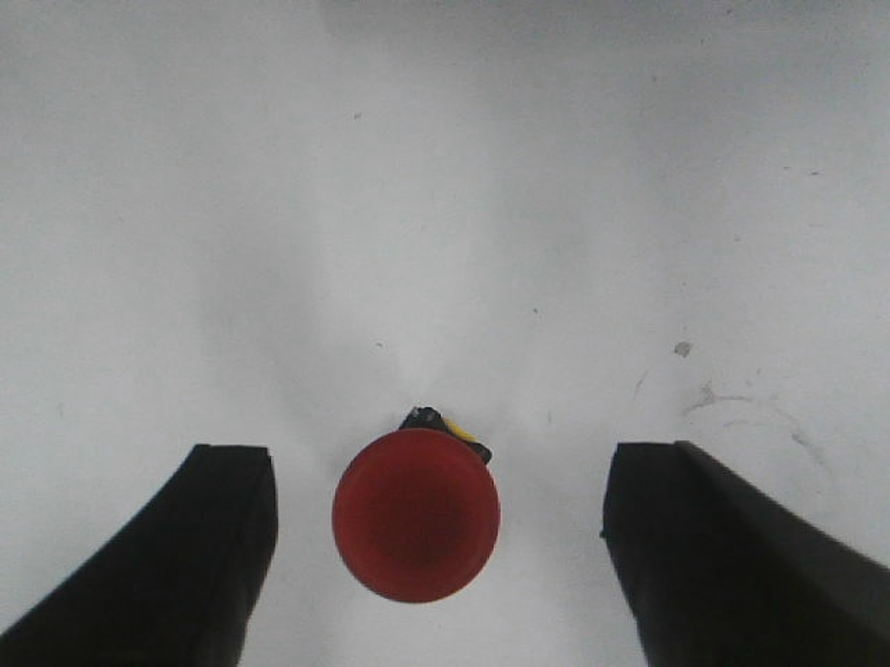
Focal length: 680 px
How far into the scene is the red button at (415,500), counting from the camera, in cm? 16.1 centimeters
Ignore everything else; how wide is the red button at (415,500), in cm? 3.9 centimeters
